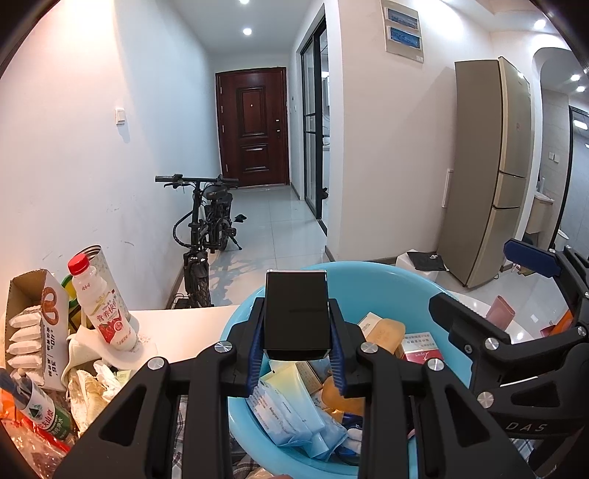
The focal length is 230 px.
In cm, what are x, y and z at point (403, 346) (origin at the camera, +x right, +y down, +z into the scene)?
(13.9, 12.5, 24.0)

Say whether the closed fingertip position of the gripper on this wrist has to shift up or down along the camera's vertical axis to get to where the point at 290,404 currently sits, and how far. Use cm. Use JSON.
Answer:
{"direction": "down", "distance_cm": 12.1}

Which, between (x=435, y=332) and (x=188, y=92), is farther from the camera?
(x=188, y=92)

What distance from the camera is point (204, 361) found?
2.62 inches

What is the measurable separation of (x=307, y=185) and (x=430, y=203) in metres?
1.733

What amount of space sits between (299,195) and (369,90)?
228.9 cm

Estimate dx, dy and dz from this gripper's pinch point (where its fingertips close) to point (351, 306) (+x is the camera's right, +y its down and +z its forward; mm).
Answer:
(88, 56, 197)

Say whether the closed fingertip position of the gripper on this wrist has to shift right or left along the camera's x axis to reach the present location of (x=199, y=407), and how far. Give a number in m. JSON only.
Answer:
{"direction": "left", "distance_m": 0.026}

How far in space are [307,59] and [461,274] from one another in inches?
110.15

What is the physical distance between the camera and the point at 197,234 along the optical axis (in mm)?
1220

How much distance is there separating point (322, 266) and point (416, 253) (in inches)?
58.51

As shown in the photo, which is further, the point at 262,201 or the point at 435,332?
the point at 262,201

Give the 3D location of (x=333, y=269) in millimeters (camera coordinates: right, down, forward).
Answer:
(58, 34, 326)

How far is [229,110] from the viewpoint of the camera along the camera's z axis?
3168 millimetres

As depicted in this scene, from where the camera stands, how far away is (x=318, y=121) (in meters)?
2.082

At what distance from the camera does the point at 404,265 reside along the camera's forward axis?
59.26 inches

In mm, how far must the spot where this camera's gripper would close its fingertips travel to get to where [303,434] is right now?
130

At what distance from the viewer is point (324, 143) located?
2297 millimetres

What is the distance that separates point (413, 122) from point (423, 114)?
110 mm

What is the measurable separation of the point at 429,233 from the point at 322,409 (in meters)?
1.890

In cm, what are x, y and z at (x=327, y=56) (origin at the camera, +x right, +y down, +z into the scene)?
(37.1, -205.7, 179.3)

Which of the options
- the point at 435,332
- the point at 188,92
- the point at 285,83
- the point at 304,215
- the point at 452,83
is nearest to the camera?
the point at 435,332

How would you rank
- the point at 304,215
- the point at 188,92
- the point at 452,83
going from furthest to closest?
the point at 304,215, the point at 188,92, the point at 452,83

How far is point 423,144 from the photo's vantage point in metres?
1.304

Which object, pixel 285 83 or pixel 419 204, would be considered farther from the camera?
pixel 285 83

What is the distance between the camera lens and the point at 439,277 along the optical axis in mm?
1541

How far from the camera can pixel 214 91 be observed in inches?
113.00
